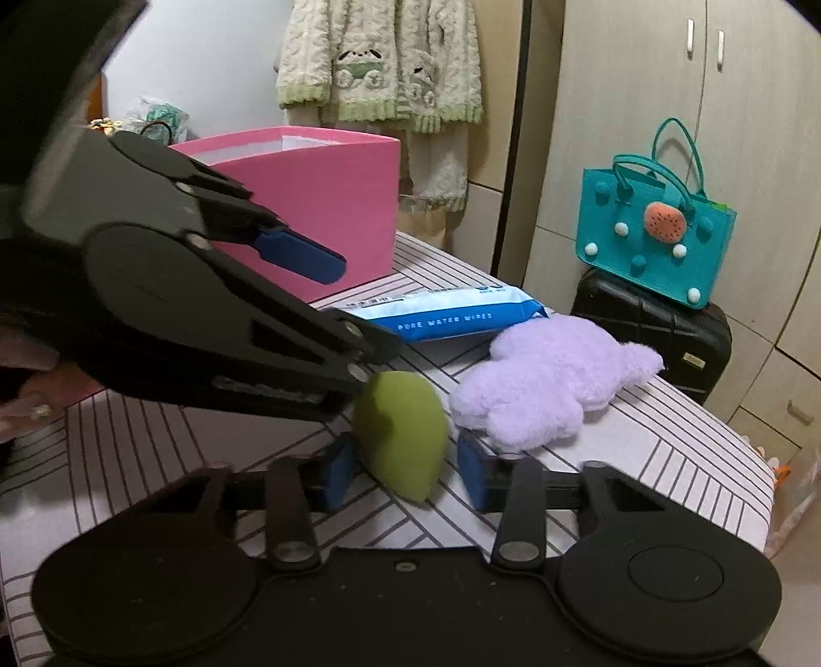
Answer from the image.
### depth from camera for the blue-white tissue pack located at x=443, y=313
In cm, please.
18.8

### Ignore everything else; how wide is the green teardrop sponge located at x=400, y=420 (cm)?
3.8

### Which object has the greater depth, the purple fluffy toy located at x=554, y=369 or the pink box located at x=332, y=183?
pink box

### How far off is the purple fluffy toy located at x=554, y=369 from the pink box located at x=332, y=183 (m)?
0.169

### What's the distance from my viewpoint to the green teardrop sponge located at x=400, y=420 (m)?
0.140

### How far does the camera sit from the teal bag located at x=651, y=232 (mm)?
531

